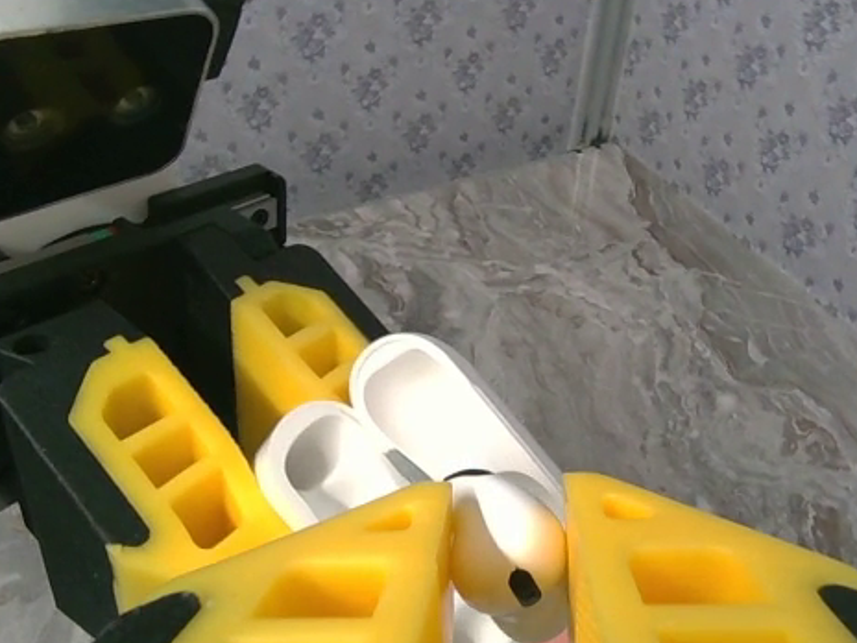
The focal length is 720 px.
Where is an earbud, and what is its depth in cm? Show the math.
Location: (506, 534)
Edges: (507, 473), (510, 635)
Apparent span = √((510 - 507)² + (635 - 473)²) = 162 px
Physical span ≈ 2.0 cm
Distance from the camera = focal length × physical span / apparent span = 720 × 2.0 / 162 = 8.9 cm
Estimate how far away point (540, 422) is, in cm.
54.5
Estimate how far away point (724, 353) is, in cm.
61.8
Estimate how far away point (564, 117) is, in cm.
91.3
